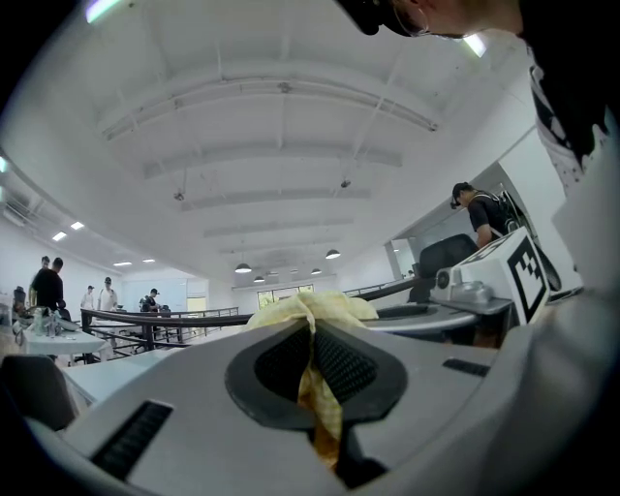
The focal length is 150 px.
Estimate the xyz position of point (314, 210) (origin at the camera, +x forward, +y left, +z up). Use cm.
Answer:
(460.1, -19.6, 113.0)

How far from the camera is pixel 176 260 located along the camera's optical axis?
125.34 inches

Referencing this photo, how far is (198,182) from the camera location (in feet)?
8.66

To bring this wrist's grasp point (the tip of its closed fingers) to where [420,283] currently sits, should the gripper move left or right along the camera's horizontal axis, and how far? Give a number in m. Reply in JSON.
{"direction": "right", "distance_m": 0.641}

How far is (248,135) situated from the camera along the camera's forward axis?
2.01m

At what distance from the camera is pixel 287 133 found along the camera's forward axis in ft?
7.00

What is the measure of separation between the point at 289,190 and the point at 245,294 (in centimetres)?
576.4

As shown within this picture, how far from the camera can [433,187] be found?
2304 mm

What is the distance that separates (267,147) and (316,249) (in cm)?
509.1

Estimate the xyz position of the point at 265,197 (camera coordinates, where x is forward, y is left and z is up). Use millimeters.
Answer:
(3608, 1107, 1270)

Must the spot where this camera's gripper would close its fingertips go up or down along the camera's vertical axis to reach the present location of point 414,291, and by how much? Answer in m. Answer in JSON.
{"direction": "down", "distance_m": 0.209}

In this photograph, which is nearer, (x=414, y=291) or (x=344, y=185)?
(x=414, y=291)

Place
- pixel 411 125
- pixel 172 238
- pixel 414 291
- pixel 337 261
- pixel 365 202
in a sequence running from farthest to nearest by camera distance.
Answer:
pixel 337 261 → pixel 365 202 → pixel 172 238 → pixel 411 125 → pixel 414 291

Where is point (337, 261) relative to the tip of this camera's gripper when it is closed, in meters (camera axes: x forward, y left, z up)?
(7.279, -1.509, -0.750)

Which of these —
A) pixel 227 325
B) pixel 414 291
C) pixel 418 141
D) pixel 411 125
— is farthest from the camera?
pixel 418 141

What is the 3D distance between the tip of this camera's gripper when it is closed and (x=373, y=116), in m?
2.91

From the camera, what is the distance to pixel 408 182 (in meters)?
2.88

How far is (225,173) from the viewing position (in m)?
2.66

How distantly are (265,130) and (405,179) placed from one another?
321.2 centimetres

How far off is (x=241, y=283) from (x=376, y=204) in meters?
6.85

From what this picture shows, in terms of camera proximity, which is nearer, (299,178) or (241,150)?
(241,150)

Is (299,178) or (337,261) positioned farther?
(337,261)

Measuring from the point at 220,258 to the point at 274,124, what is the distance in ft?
18.91

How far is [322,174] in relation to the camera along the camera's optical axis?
326.0 centimetres

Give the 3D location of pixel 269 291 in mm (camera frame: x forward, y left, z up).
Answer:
(7033, 1948, -2310)

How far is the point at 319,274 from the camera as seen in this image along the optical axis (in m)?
7.60

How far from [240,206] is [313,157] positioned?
2387 millimetres
